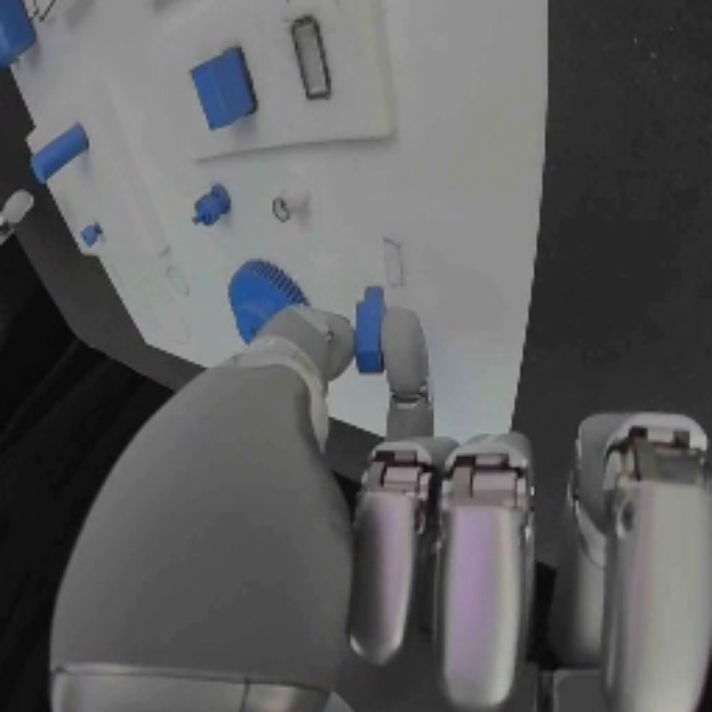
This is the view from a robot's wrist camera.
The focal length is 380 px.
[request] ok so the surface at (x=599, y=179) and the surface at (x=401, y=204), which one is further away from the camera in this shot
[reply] My answer is the surface at (x=401, y=204).
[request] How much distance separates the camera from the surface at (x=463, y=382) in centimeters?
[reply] Close to 18.7cm.
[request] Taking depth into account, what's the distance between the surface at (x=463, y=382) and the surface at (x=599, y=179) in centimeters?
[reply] I'd say 10.2cm.
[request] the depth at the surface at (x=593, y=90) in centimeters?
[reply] I'd say 9.5cm.
